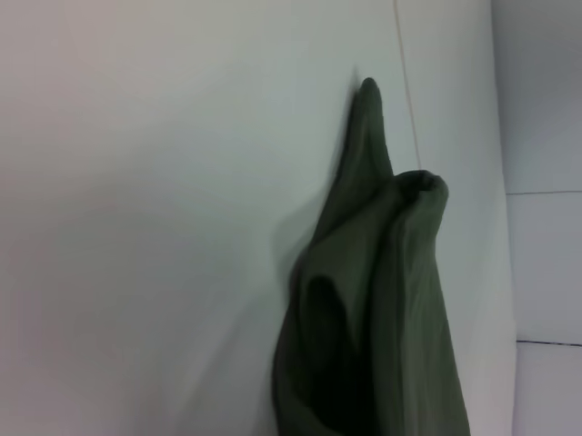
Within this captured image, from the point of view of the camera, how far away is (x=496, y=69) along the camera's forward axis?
34.74 inches

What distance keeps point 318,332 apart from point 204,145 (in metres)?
0.083

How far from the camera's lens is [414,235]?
0.785ft

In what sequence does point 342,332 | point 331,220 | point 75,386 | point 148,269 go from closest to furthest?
point 75,386 < point 148,269 < point 342,332 < point 331,220

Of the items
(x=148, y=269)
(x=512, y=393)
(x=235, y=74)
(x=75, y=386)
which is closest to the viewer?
(x=75, y=386)

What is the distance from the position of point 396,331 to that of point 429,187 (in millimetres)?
91

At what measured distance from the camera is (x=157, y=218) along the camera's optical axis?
0.433ft

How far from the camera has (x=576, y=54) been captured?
83.3cm

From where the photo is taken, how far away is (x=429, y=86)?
0.429 m

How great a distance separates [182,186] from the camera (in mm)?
141

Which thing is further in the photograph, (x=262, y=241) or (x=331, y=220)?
(x=331, y=220)

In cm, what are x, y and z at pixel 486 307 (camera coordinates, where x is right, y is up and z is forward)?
(26.1, -11.2, 72.4)

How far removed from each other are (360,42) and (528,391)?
41.50 inches

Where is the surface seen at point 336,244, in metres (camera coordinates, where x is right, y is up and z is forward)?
(0.020, -0.009, 0.210)

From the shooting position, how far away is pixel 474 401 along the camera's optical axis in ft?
1.986

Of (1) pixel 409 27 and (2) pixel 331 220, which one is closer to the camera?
(2) pixel 331 220

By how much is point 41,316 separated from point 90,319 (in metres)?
0.012

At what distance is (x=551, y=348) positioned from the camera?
119.0 centimetres

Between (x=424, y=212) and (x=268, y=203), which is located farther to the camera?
(x=424, y=212)

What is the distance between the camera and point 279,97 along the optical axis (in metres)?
0.194

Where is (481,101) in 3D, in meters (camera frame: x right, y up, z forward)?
(0.252, 0.155, 0.717)

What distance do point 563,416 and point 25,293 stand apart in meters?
1.178

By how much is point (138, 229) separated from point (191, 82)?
44 mm
